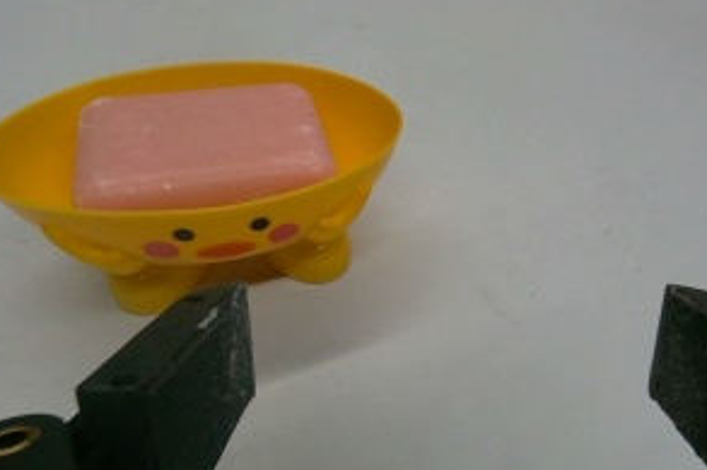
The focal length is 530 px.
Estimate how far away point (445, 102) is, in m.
0.282
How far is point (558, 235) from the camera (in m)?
0.229
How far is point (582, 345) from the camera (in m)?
0.195
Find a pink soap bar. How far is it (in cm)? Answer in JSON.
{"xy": [199, 148], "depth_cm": 15.8}
